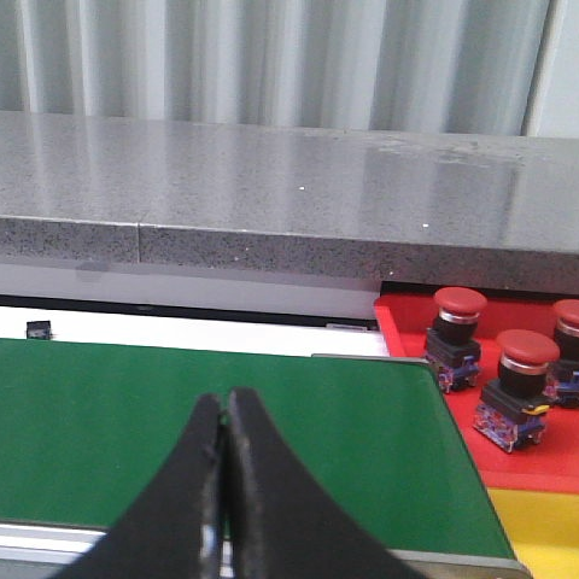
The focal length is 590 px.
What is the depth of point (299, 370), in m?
0.367
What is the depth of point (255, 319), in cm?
57.8
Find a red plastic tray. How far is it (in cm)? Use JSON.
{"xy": [568, 463], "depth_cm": 39.4}
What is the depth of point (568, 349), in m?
0.439
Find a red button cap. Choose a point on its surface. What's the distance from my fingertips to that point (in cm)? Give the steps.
Where the fingertips would meet: at (238, 438), depth ~ 11.7 cm
Red button cap: at (525, 346), depth ~ 38.3 cm
Ahead = object depth - fingertip depth = 38.3 - 11.7 = 26.6 cm
Right of the fingertips ~ 19.1 cm
Down from the fingertips ~ 1.4 cm
Total distance = sqrt(ahead**2 + right**2 + down**2) = sqrt(26.6**2 + 19.1**2 + 1.4**2) = 32.8 cm
